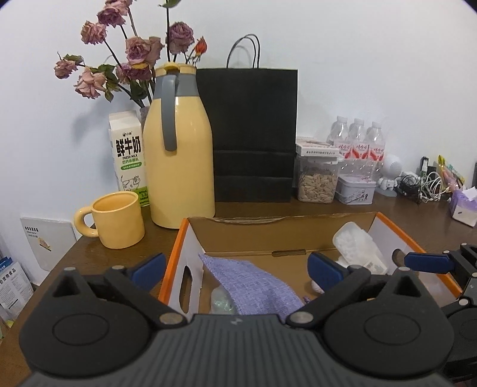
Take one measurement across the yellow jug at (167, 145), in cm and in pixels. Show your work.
True size: about 13.1 cm
Edge pixels: (143, 147), (212, 143)
Apparent size = sqrt((212 - 143)^2 + (147 - 143)^2) = 69 px
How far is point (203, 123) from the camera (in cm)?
39.7
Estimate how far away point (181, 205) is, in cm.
41.4
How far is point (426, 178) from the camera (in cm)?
58.7
